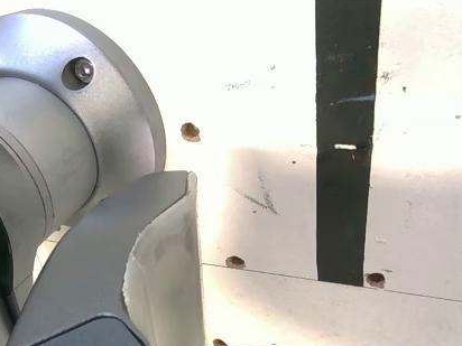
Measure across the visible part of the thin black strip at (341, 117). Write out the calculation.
True size ≈ 1.9 cm
Endpoints: (316, 117), (372, 117)
Size in pixels = 372 - 316 = 56 px
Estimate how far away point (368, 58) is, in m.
0.145
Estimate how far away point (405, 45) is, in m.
0.139
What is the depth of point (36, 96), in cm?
16.8
